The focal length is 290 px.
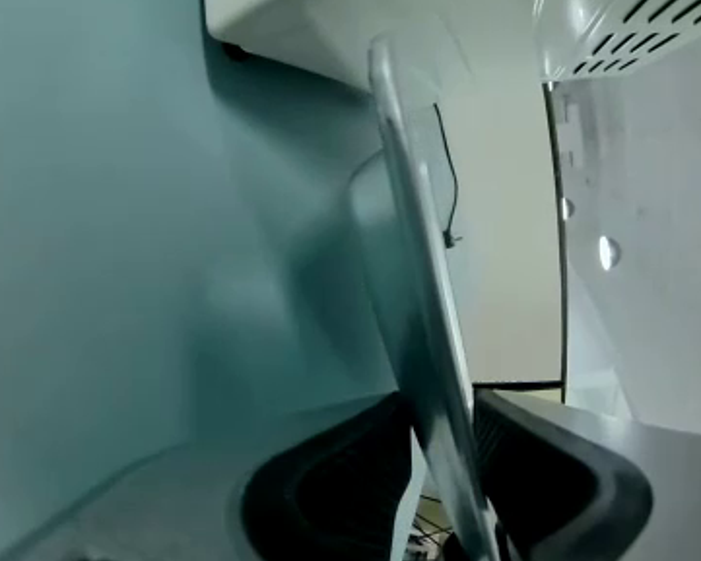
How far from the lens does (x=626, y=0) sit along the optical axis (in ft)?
0.17

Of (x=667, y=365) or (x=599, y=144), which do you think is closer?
(x=667, y=365)

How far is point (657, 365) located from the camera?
7.494 ft

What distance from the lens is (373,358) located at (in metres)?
0.24

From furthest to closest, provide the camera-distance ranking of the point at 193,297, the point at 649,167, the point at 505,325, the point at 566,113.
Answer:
1. the point at 566,113
2. the point at 649,167
3. the point at 505,325
4. the point at 193,297

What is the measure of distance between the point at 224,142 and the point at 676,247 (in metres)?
4.90

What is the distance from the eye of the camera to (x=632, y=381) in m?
2.44

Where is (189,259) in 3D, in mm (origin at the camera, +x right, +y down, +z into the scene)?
(-64, -7, 117)

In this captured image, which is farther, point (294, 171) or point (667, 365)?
point (667, 365)

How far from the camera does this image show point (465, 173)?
63.1cm

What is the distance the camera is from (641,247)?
3.14 metres

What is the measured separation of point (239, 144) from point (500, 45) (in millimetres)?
151

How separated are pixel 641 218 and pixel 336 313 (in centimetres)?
538.6

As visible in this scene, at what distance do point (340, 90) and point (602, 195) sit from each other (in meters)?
6.26

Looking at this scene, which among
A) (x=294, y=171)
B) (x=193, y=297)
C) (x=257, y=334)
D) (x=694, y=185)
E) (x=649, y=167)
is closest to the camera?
(x=193, y=297)

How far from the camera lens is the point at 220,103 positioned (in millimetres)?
125

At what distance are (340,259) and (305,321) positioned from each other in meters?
0.05

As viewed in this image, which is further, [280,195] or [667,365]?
[667,365]

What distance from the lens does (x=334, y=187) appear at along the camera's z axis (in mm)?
205

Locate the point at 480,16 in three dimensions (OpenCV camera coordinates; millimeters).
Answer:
(52, -122, 94)

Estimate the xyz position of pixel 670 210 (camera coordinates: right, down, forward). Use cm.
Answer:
(425.3, -87.3, 236.6)

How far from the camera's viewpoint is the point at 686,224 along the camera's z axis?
210.5cm

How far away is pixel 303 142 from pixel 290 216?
0.05 metres
